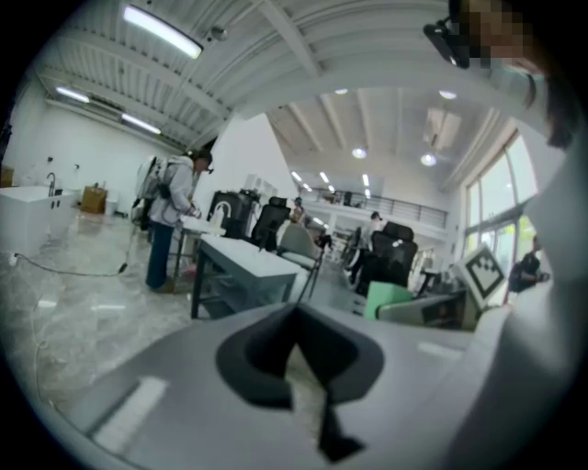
the surface at (356, 114) depth value	456cm
further back: the surface at (416, 286) or the surface at (412, 188)	The surface at (412, 188)
which farther the surface at (422, 248) vs the surface at (329, 122)	The surface at (329, 122)
real distance the surface at (416, 286) to the surface at (422, 248)	166cm
